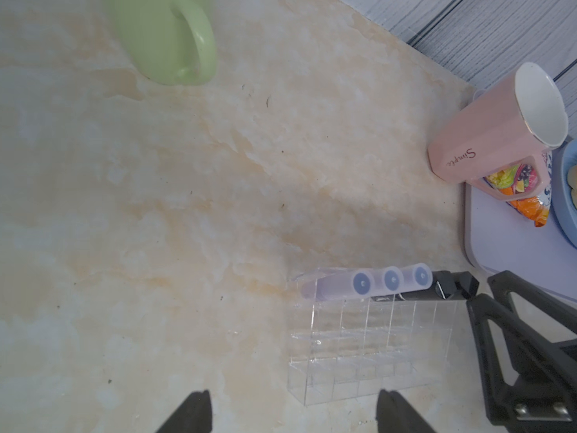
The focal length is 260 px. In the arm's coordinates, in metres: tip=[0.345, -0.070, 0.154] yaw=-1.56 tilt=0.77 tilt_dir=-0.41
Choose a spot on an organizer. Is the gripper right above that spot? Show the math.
Organizer: at (361, 358)
Spot straight below the gripper: (226, 349)
Offset right in the picture ≈ 0.133 m
Offset up in the picture ≈ -0.013 m
Picture right, in the arm's axes = (cos(yaw), sin(yaw)) = (cos(-1.56), sin(-1.56)) = (0.011, -1.000)
Picture up, in the arm's axes = (-sin(yaw), cos(yaw)) = (1.000, 0.011)
Move = offset right × picture right + offset up × picture up = 0.133 × (0.011, -1.000) + (-0.013) × (1.000, 0.011) = (-0.012, -0.133) m
Target = tip + move = (0.345, -0.070) + (-0.012, -0.133) = (0.333, -0.203) m
Distance to move = √((-0.012)² + (-0.133)²) = 0.134 m
Lined up (within 0.02 m)? 0.134 ≥ 0.02, so no
